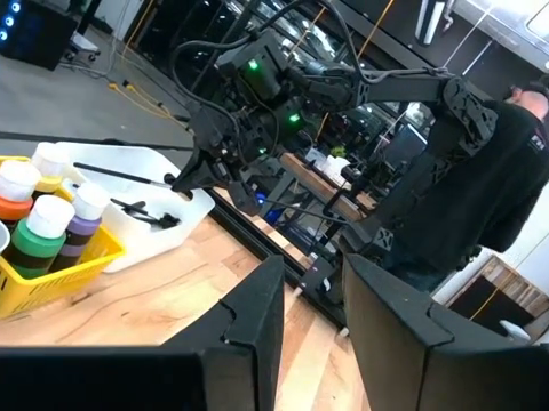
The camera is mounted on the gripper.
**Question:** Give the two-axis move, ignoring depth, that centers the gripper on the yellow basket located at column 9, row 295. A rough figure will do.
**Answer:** Approximately 214 mm left and 97 mm down.

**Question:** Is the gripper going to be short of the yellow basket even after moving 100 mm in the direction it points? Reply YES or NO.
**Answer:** YES

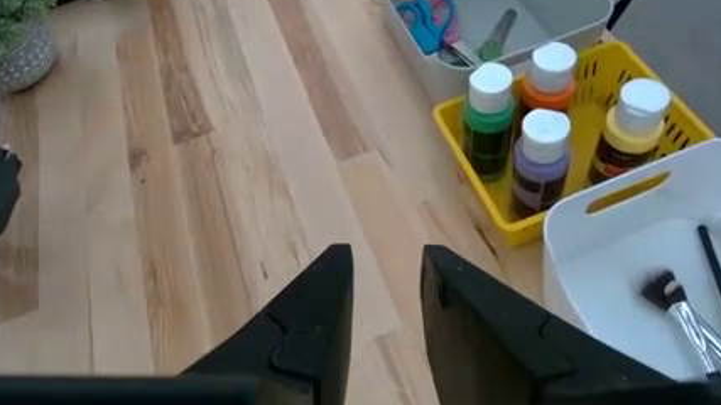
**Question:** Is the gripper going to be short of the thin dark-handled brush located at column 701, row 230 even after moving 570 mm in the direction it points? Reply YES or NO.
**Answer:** NO

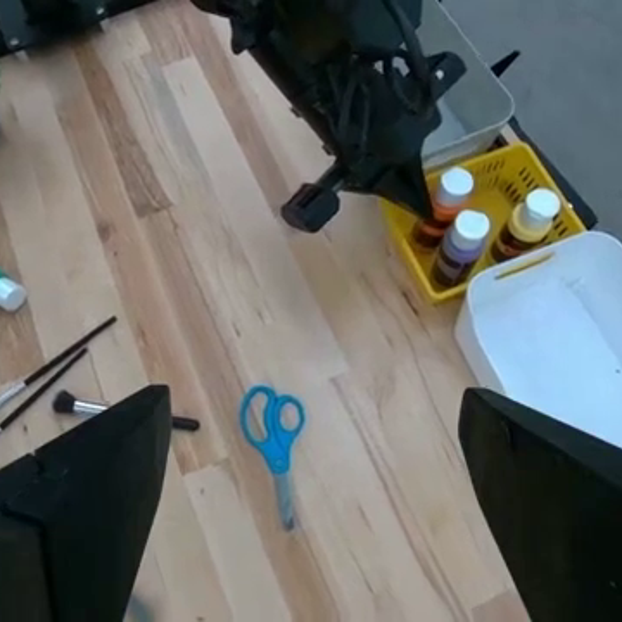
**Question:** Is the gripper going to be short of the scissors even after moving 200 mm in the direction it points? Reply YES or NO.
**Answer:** YES

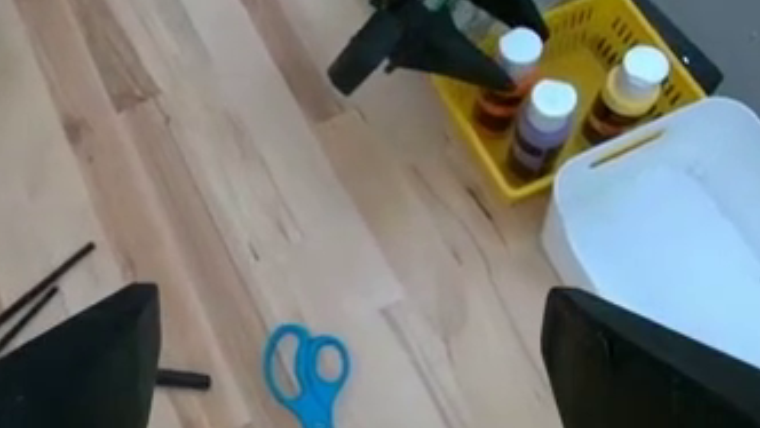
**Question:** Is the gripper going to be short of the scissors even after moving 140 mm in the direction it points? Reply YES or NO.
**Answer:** YES

